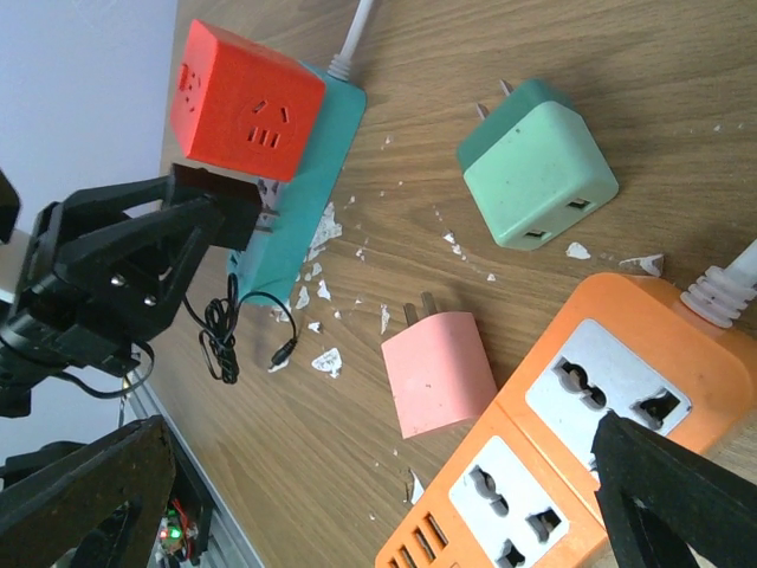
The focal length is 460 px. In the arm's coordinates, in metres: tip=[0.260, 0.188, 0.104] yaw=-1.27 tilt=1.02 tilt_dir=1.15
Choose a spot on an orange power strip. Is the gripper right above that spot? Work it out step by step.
Orange power strip: pixel (511, 502)
Where the gripper would land: (552, 415)
Error right in the picture ≈ -0.016 m
Error up in the picture ≈ -0.028 m
Picture right, in the arm's axes = (cos(yaw), sin(yaw)) = (cos(-1.27), sin(-1.27)) = (0.296, -0.955)
Picture up, in the arm's axes = (-sin(yaw), cos(yaw)) = (0.955, 0.296)
Move = error right × picture right + error up × picture up = -0.016 × (0.296, -0.955) + (-0.028) × (0.955, 0.296) = (-0.031, 0.007) m
New position = tip + move = (0.260, 0.188) + (-0.031, 0.007) = (0.229, 0.195) m
Distance to move = √((-0.031)² + 0.007²) = 0.032 m
Lined up (within 0.02 m)? 0.032 ≥ 0.02, so no
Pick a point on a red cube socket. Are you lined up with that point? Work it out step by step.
Red cube socket: pixel (245, 107)
Where the gripper would land: (552, 415)
Error right in the picture ≈ -0.129 m
Error up in the picture ≈ 0.138 m
Picture right, in the arm's axes = (cos(yaw), sin(yaw)) = (cos(-1.27), sin(-1.27)) = (0.296, -0.955)
Picture up, in the arm's axes = (-sin(yaw), cos(yaw)) = (0.955, 0.296)
Move = error right × picture right + error up × picture up = -0.129 × (0.296, -0.955) + 0.138 × (0.955, 0.296) = (0.094, 0.164) m
New position = tip + move = (0.260, 0.188) + (0.094, 0.164) = (0.354, 0.352) m
Distance to move = √(0.094² + 0.164²) = 0.189 m
Lined up (within 0.02 m)? 0.189 ≥ 0.02, so no
